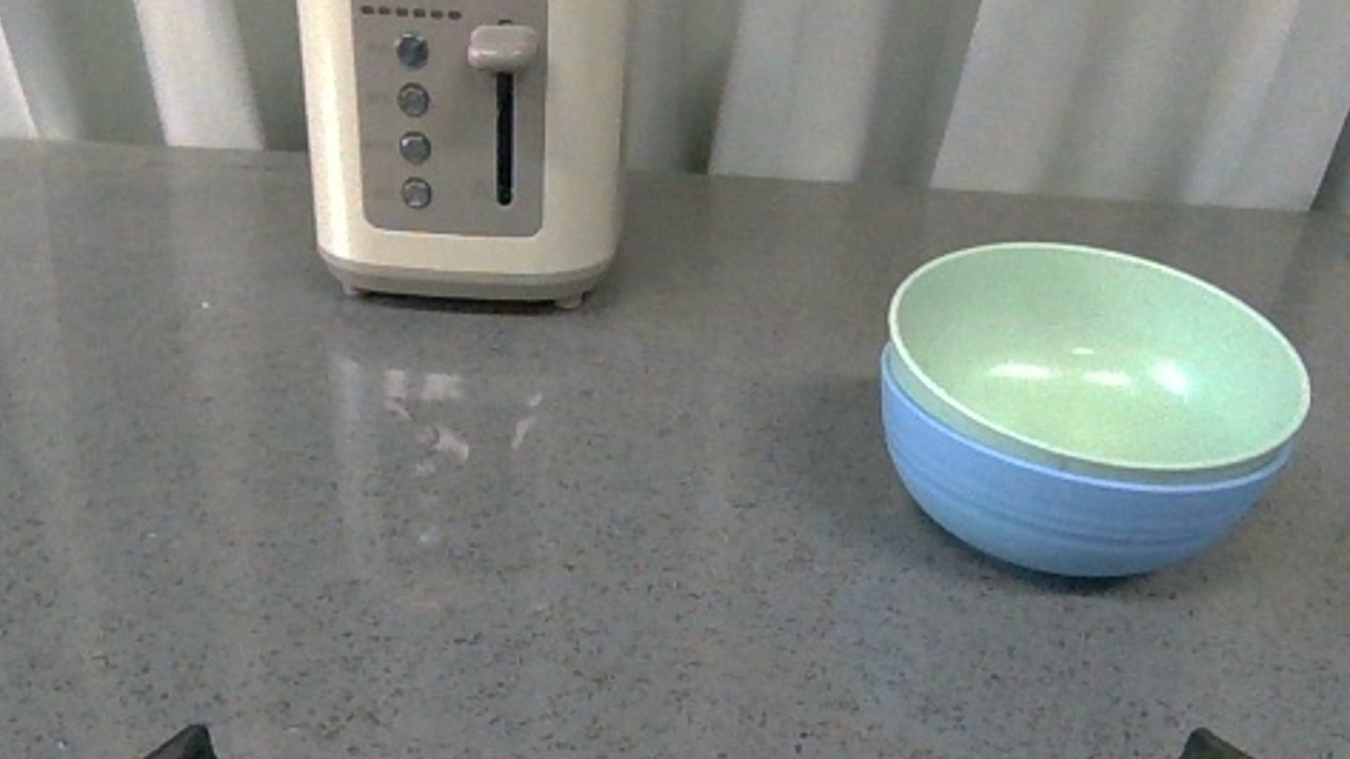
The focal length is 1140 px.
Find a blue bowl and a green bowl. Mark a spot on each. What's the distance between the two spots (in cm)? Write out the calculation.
Blue bowl: pixel (1031, 515), depth ≈ 35.3 cm
Green bowl: pixel (1077, 358), depth ≈ 44.2 cm
Offset across the image ≈ 8.2 cm
Depth offset = 44.2 − 35.3 = 8.9 cm
Total distance = √(offset across the image² + depth offset²) = √(8.2² + 8.9²) = 12.1 cm
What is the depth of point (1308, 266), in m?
0.684
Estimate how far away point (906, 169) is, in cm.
80.5
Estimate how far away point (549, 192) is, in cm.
52.3
